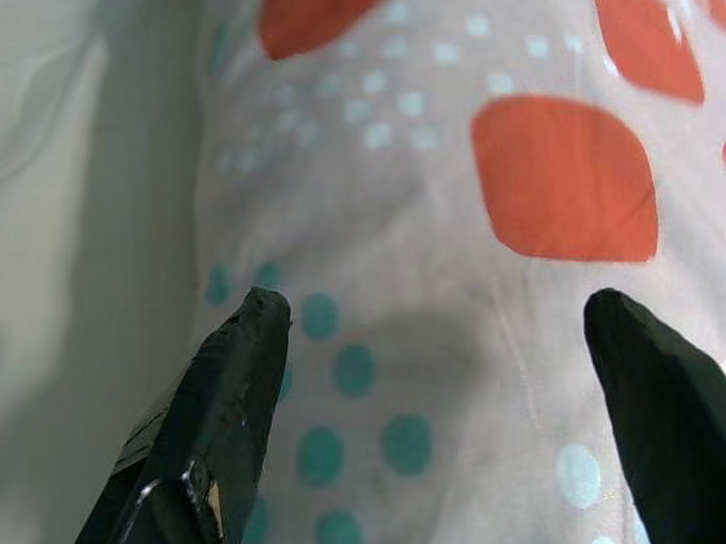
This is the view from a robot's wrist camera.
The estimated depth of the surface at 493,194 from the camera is 142 millimeters.
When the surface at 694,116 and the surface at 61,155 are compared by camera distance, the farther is the surface at 61,155.
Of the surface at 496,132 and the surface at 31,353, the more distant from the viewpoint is the surface at 31,353.
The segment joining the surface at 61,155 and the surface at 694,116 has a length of 270 millimeters.
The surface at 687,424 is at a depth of 71 millimeters.
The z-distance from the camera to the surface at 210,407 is 72 millimeters.
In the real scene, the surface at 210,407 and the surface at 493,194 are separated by 98 millimeters, point to point.
